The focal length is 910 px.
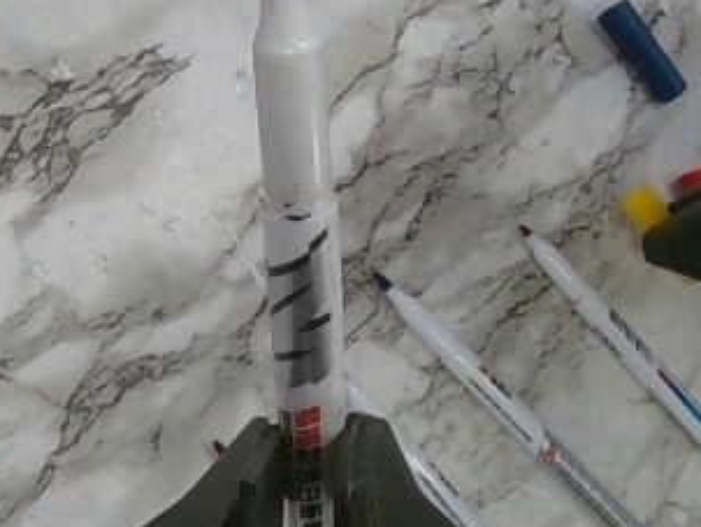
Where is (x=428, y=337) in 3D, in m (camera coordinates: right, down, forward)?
(0.025, 0.024, 0.291)

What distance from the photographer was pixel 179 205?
0.900 feet

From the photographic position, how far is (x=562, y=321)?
0.316 m

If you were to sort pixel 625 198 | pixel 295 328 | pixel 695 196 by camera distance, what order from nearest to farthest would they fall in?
pixel 295 328 < pixel 695 196 < pixel 625 198

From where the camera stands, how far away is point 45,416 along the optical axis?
0.252 m

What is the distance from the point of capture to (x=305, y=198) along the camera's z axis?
11.2 centimetres

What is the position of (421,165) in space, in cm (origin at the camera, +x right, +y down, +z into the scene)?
(2.3, -3.2, 30.5)

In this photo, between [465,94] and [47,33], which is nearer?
[47,33]

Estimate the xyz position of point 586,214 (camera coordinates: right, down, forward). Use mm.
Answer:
(84, -17, 326)

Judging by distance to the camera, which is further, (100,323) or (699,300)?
(699,300)

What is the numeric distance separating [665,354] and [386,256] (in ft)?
0.376

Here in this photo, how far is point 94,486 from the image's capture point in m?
0.254

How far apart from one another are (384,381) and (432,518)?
0.193 metres

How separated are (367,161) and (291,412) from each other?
17.7cm

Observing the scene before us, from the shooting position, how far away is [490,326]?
0.306m

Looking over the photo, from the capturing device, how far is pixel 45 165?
0.860 feet

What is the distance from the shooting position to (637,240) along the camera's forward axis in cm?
33.3

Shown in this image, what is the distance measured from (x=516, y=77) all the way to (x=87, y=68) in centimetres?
14.5

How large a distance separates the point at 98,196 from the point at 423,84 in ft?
0.374

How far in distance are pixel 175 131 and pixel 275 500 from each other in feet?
0.581

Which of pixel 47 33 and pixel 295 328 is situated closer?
pixel 295 328

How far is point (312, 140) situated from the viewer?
0.108 m

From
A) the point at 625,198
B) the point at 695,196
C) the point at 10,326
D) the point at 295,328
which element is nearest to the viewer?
the point at 295,328
